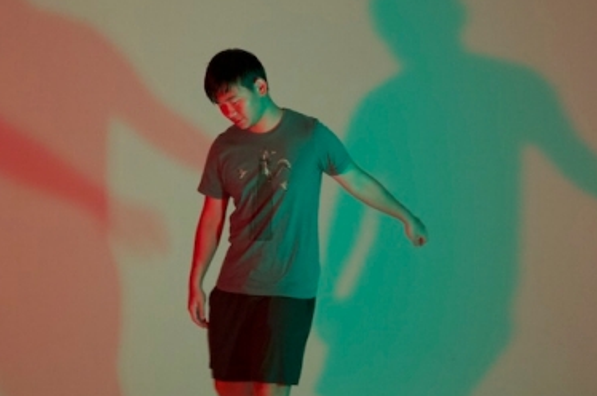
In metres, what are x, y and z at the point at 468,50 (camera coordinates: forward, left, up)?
(5.09, -0.83, 0.72)

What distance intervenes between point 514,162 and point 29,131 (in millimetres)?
2349

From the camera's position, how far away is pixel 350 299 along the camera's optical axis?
16.7 ft

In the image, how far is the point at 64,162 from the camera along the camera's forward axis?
509 centimetres

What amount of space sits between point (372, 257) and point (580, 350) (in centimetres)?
112

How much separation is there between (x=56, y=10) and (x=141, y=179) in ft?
2.95

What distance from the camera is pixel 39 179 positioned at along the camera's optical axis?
5.08 meters

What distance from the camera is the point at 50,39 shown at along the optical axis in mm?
5069

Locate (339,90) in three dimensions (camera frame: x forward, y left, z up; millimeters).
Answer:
(5043, -197, 520)

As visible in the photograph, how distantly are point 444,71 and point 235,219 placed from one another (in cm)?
185

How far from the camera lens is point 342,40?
5042 millimetres

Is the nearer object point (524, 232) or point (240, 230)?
point (240, 230)

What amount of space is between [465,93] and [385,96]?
0.40 meters

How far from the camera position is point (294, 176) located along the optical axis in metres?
3.60

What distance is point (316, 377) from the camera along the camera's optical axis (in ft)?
16.6

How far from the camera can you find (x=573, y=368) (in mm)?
5064

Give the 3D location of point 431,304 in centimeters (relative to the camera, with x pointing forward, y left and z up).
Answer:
(510, -65, -52)

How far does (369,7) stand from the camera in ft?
16.6

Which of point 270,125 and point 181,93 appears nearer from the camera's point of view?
point 270,125

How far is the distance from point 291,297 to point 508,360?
6.09 ft
